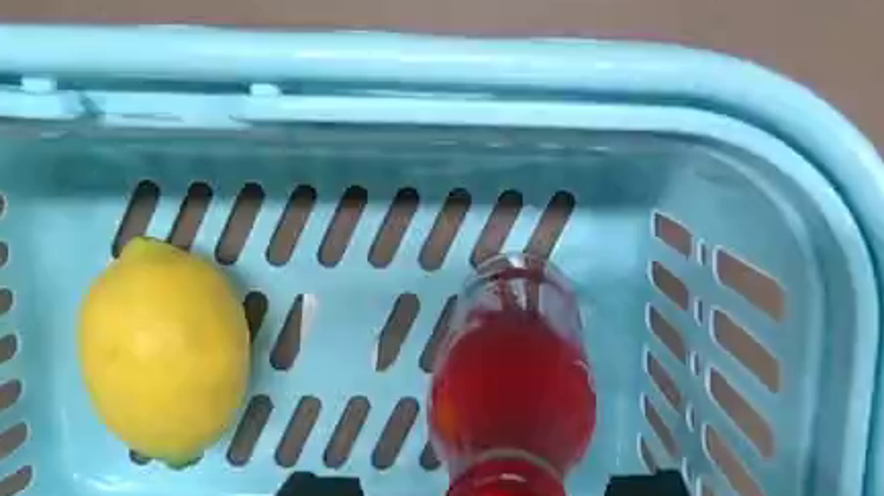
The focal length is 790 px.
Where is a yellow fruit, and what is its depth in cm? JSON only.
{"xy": [166, 352], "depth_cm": 28.6}
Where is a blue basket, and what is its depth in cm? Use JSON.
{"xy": [838, 194], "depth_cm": 16.2}
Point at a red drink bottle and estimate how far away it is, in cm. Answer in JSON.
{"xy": [505, 429], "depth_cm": 20.2}
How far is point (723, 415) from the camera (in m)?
0.241
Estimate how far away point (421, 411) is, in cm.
35.4
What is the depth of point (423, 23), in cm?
32.2
